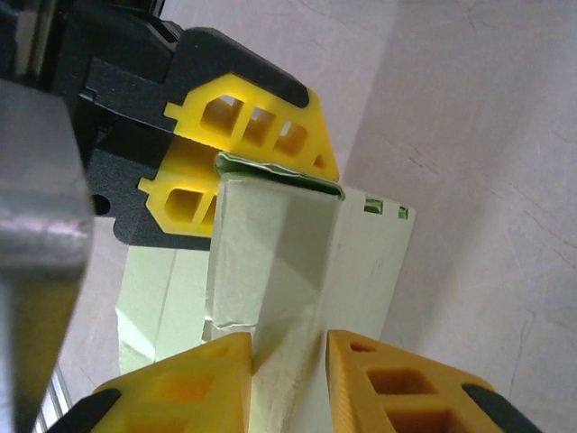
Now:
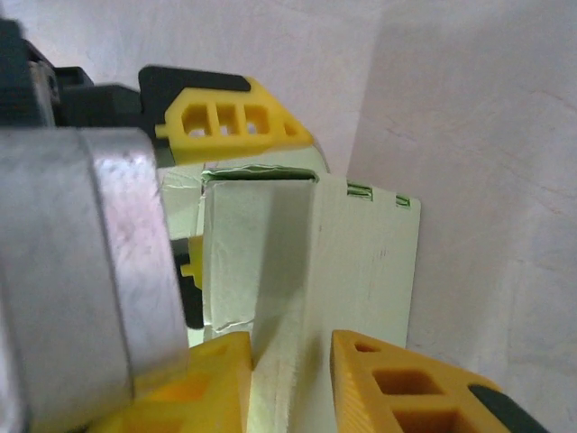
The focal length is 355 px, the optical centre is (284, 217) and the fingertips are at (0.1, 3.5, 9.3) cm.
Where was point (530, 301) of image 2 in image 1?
[537, 355]
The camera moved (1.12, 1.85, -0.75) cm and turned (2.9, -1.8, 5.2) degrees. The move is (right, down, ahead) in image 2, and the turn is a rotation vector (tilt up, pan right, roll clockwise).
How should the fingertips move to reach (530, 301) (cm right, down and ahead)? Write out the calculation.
Match in image 1: (537, 355)
Lens distortion: small
With the camera's turn undone = (537, 355) rotated by (-2.9, 1.8, -5.2) degrees = (572, 354)
Disparity in y = 354 - 301 = 53 px
Pixels from centre = 354 - 217 = 137 px
Depth = (focal length * move down - pixels from centre * move ahead) / disparity = (355 * 1.85 - 137 * (-0.75)) / 53 = (656.75 - (-102.75)) / 53 = 759.5 / 53 = 14.3 cm
Right of the camera = (x - centre x) * depth / focal length = (530 - 284) * 14.3 / 355 = 9.9 cm
Down from the camera = (y - centre y) * depth / focal length = (301 - 217) * 14.3 / 355 = 3.4 cm
Offset = (right, down, depth) - fingertips = (9.9, 3.4, 14.3) - (0.1, 3.5, 9.3) = (9.8, -0.1, 5.0) cm
Between the fingers? no
